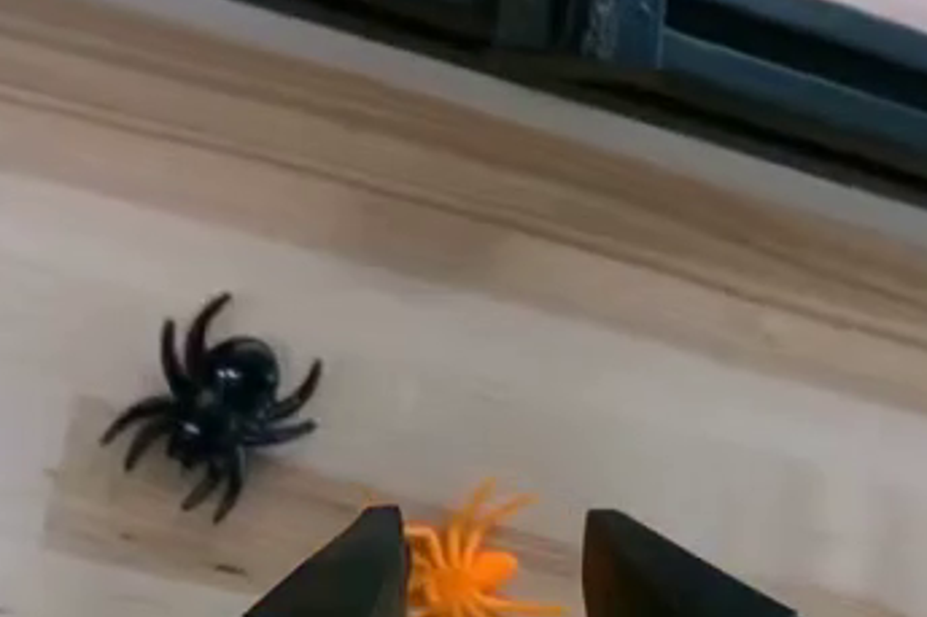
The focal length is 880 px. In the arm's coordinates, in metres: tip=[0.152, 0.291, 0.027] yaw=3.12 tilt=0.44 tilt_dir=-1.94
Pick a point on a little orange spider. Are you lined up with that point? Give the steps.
Little orange spider: at (472, 575)
Where the gripper would land: (456, 532)
Gap right in the picture ≈ 0.003 m
Gap up in the picture ≈ -0.006 m
Picture right, in the arm's axes = (cos(yaw), sin(yaw)) = (cos(3.12), sin(3.12)) = (-1.000, 0.022)
Picture up, in the arm's axes = (-sin(yaw), cos(yaw)) = (-0.022, -1.000)
Move = gap right × picture right + gap up × picture up = 0.003 × (-1.000, 0.022) + (-0.006) × (-0.022, -1.000) = (-0.003, 0.006) m
Goal = tip + move = (0.152, 0.291) + (-0.003, 0.006) = (0.149, 0.297) m
Length of the move = √((-0.003)² + 0.006²) = 0.007 m
Lined up (within 0.02 m)? 0.007 < 0.02, so yes
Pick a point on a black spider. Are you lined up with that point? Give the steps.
Black spider: at (211, 410)
Where the gripper would land: (456, 532)
Gap right in the picture ≈ -0.038 m
Gap up in the picture ≈ 0.020 m
Picture right, in the arm's axes = (cos(yaw), sin(yaw)) = (cos(3.12), sin(3.12)) = (-1.000, 0.022)
Picture up, in the arm's axes = (-sin(yaw), cos(yaw)) = (-0.022, -1.000)
Move = gap right × picture right + gap up × picture up = -0.038 × (-1.000, 0.022) + 0.020 × (-0.022, -1.000) = (0.038, -0.021) m
Goal = tip + move = (0.152, 0.291) + (0.038, -0.021) = (0.190, 0.270) m
Length of the move = √(0.038² + (-0.021)²) = 0.043 m
Lined up (within 0.02 m)? 0.043 ≥ 0.02, so no
